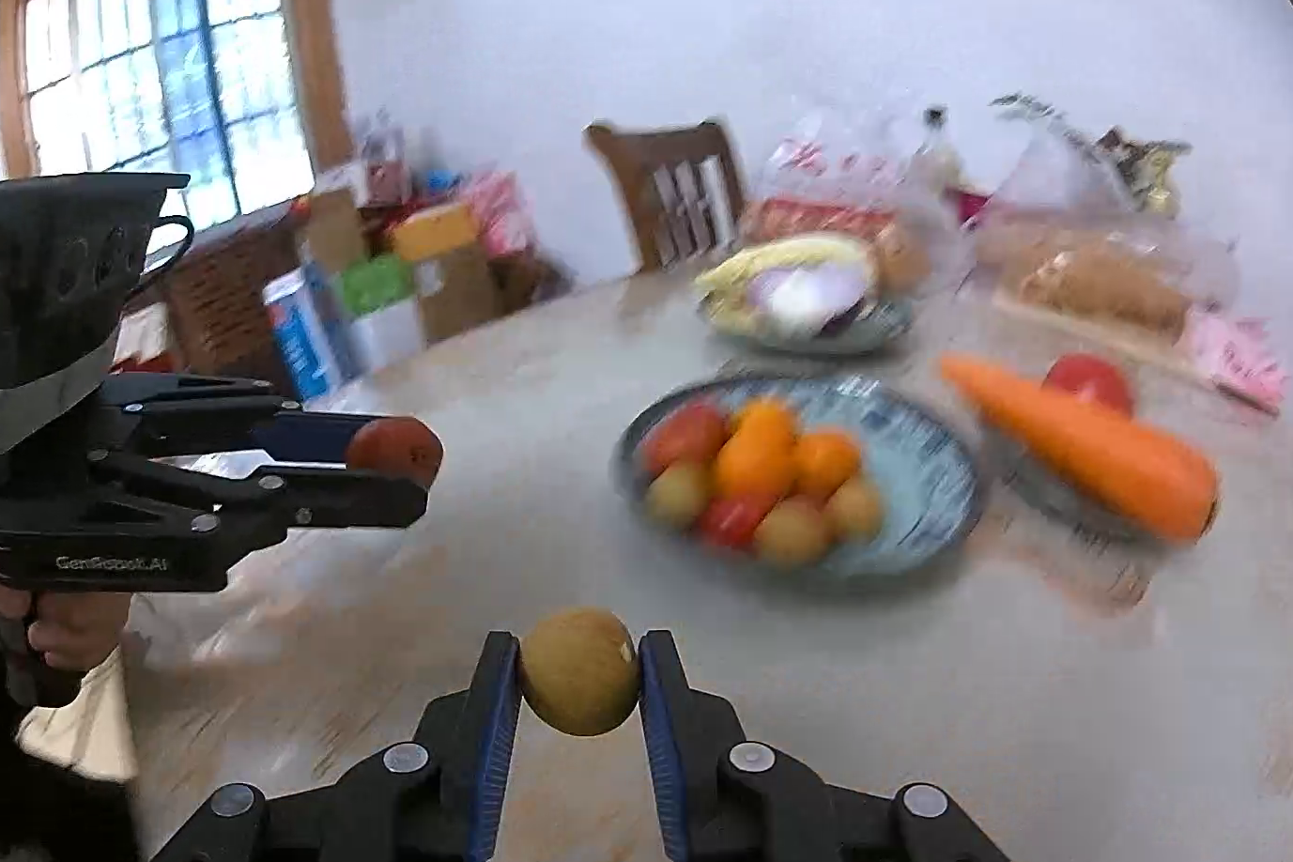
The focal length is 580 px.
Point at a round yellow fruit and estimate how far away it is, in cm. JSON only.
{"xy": [578, 659], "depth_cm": 11.0}
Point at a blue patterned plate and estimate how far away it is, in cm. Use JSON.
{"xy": [928, 477], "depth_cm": 23.9}
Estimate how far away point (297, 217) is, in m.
1.50
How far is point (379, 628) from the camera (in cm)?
22.0
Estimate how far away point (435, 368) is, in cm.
45.4
